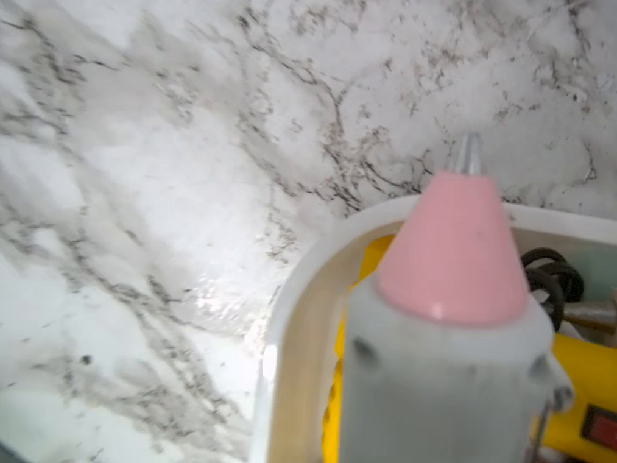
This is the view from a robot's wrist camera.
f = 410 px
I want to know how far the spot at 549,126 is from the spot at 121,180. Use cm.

Approximately 18.6 cm

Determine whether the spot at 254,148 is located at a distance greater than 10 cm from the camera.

Yes

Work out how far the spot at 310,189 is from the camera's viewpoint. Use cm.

Approximately 18.3 cm

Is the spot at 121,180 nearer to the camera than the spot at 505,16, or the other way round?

The spot at 505,16

